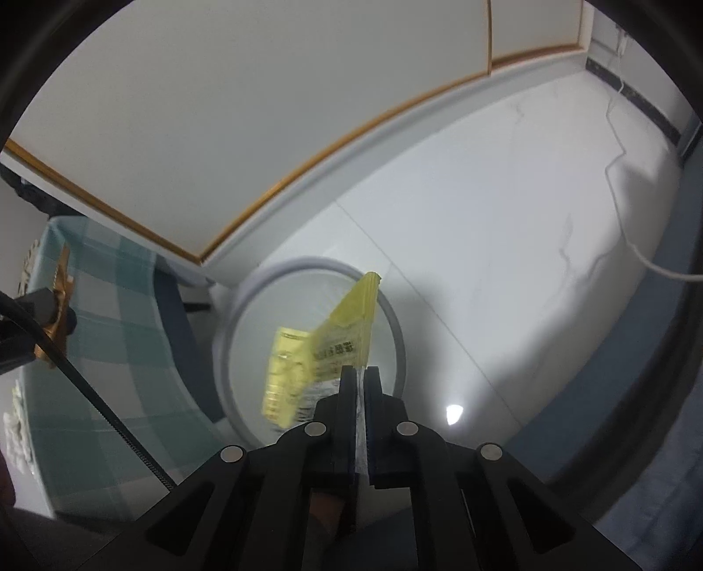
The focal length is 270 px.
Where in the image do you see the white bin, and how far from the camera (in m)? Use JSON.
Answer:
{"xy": [397, 333], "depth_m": 0.219}

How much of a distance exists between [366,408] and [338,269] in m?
0.18

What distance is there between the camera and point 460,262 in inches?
17.76

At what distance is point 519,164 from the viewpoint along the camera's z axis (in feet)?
1.51

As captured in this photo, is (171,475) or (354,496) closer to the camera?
(171,475)

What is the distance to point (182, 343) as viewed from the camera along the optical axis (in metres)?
0.38

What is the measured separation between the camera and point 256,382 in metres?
0.30

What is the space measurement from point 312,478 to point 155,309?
0.44 m

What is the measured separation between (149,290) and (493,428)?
626 millimetres

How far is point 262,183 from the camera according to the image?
415 millimetres

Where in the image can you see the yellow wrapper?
[325, 352]

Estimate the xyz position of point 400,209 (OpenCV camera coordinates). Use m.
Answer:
(0.085, -0.188, 0.508)

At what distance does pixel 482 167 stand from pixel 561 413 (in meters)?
0.49

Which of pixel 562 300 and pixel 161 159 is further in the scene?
pixel 562 300

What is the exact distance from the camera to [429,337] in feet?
1.43

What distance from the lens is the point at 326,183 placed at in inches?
19.59

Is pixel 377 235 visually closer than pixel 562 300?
No

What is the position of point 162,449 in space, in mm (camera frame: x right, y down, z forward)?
(-209, 155, 203)

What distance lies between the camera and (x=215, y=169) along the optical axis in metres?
0.33
